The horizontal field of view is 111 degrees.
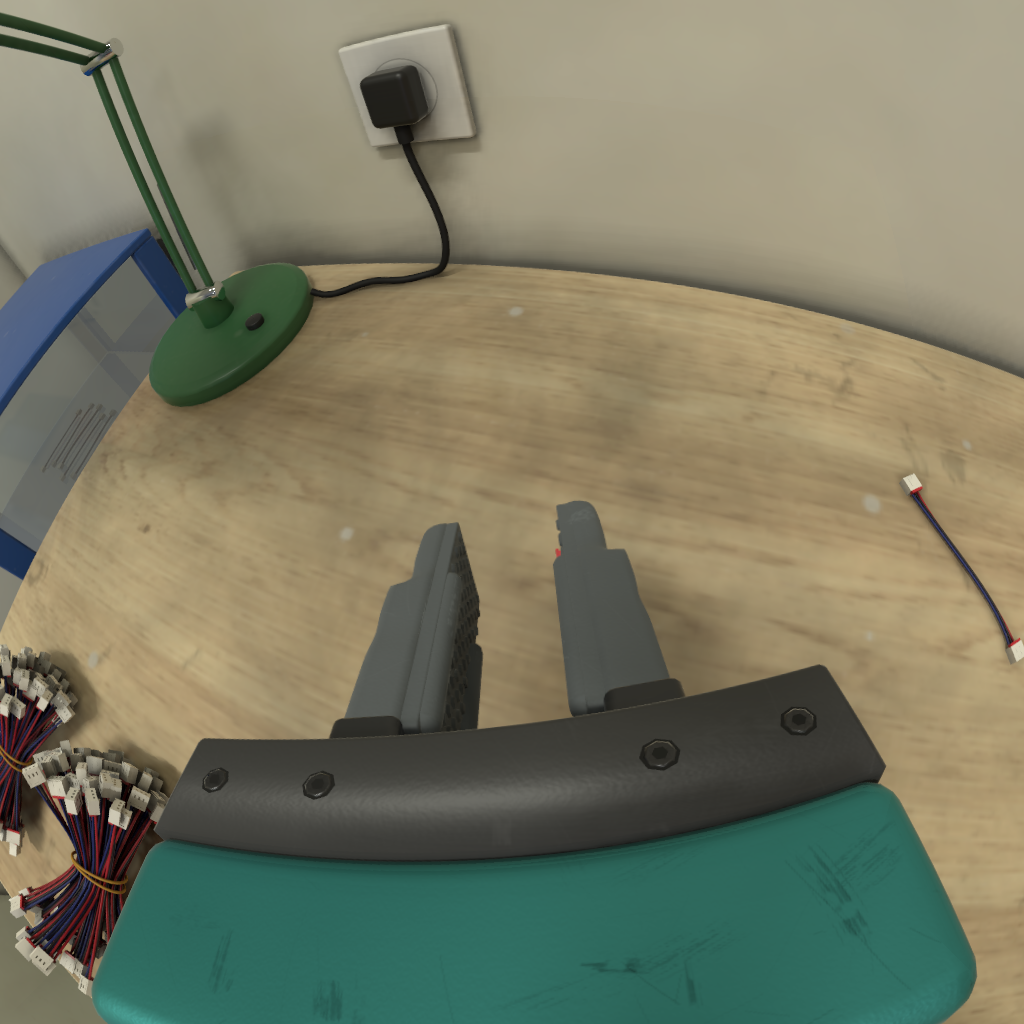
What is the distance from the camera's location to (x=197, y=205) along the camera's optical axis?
1.352 ft

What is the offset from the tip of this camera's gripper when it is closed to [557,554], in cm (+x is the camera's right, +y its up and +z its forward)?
(2.1, -0.8, 9.9)

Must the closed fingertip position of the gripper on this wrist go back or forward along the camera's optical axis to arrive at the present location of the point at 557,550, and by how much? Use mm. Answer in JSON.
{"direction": "forward", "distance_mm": 100}

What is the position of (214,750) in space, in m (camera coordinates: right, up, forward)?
(-0.046, -0.037, 0.067)

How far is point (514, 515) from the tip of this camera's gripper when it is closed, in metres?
0.117

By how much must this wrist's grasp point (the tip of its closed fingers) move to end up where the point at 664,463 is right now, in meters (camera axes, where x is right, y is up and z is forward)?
(0.079, 0.038, 0.117)

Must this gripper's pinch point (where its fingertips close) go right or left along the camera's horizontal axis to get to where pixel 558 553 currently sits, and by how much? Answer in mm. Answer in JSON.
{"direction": "right", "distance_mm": 21}

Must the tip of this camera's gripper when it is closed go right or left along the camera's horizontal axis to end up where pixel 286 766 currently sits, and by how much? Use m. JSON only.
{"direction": "left", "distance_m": 0.032}

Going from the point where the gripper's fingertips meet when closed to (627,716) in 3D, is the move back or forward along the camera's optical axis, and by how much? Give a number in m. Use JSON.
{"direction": "back", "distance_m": 0.091}

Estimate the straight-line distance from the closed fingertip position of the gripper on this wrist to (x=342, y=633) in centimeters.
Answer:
14.0

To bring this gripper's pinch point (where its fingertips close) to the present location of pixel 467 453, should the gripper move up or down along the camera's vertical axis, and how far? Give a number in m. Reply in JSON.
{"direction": "up", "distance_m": 0.045}

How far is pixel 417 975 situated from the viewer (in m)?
0.035

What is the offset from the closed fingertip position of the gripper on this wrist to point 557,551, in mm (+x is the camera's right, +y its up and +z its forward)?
(21, -7, 100)

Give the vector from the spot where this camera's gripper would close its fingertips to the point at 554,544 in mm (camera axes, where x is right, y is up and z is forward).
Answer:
(20, -3, 105)

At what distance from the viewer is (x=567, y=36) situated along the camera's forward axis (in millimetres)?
216

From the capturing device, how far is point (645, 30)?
0.200m

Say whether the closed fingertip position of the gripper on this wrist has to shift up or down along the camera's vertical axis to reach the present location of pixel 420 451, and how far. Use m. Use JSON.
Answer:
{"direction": "up", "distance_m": 0.047}
